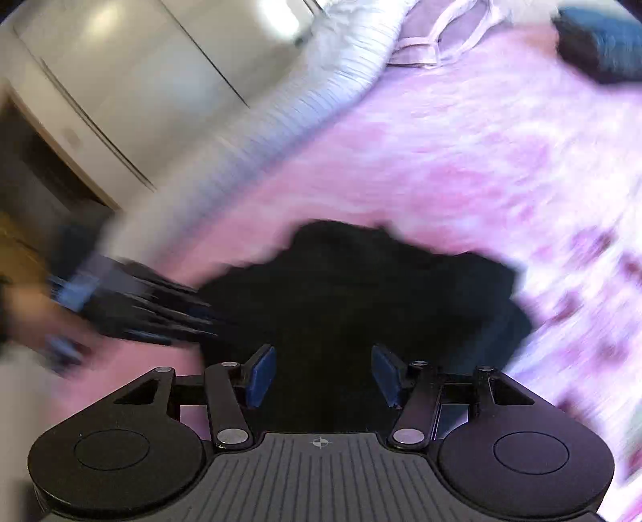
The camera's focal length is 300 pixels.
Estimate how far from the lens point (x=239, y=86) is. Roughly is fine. 171 cm.
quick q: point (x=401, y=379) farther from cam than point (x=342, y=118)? Nope.
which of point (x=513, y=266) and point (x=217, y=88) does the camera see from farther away Point (x=217, y=88).
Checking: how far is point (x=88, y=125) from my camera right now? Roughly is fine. 141 cm.
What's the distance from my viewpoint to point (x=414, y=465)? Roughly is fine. 5 cm.
